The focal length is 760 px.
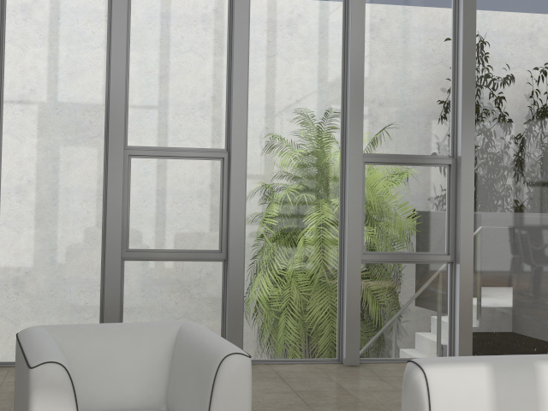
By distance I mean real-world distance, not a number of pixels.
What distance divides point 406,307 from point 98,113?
112 inches

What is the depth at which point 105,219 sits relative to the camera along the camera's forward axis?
5541 millimetres

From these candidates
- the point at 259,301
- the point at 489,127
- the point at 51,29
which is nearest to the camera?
the point at 51,29

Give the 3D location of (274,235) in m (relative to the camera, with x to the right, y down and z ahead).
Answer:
(0.00, 0.23, 5.87)

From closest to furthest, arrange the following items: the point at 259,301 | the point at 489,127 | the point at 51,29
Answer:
the point at 51,29
the point at 259,301
the point at 489,127

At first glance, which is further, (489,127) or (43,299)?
(489,127)

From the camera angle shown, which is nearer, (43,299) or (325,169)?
(43,299)

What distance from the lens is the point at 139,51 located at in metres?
5.61

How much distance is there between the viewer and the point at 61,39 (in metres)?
5.48

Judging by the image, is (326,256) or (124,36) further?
(326,256)

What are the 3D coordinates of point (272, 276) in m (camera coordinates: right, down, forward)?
(-0.01, 0.54, 5.87)

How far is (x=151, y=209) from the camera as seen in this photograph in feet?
18.5

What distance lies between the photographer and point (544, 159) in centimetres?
637

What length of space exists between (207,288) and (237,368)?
9.70ft

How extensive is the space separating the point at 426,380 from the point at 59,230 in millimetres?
3512

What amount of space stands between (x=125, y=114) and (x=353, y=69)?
178 cm

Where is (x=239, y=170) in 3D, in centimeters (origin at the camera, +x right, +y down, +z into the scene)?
(-26, -26, 568)

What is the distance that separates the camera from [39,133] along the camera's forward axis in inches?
215

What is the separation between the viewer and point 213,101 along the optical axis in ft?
18.8

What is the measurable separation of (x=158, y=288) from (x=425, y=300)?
2116 mm

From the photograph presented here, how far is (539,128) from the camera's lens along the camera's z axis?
250 inches

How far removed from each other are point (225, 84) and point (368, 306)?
2059 millimetres

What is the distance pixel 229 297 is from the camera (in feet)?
18.6
